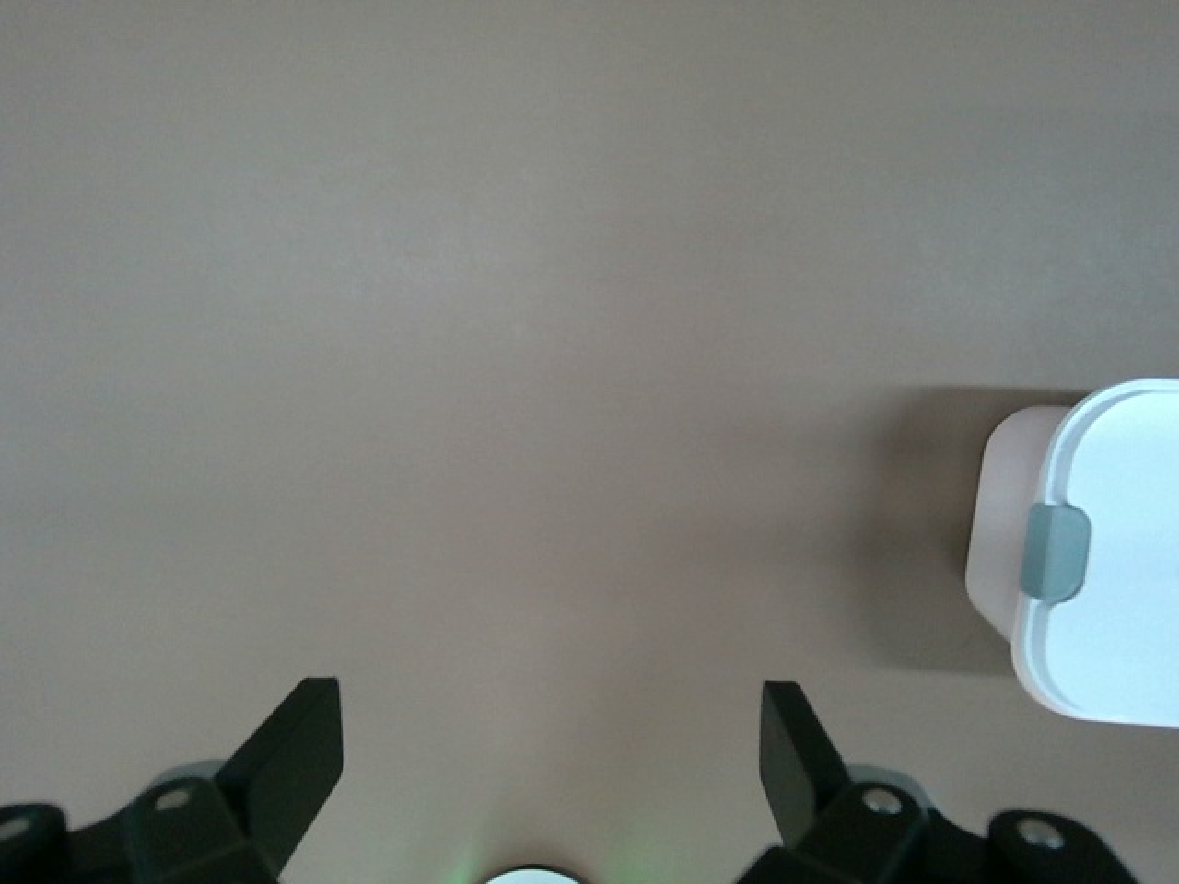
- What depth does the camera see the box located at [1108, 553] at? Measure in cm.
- 47.7 centimeters
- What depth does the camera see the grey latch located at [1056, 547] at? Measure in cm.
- 47.2 centimeters
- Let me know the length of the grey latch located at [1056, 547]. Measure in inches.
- 2.8 inches
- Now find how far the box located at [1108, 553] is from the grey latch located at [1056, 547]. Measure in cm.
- 3.9 centimeters
